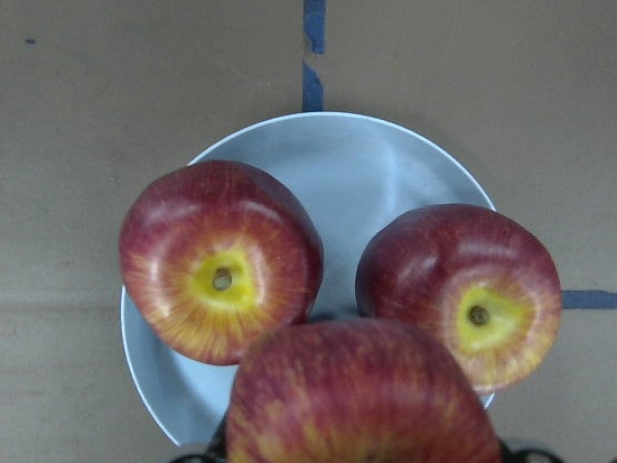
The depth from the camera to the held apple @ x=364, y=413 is 4 inches.
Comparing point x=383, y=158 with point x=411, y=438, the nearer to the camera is point x=411, y=438.
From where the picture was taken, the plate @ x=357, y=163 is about 9 inches away.
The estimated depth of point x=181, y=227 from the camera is 7 inches.
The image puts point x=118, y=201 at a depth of 10 inches.
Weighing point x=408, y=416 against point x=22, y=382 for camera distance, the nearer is point x=408, y=416.
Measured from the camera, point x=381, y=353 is 5 inches away.
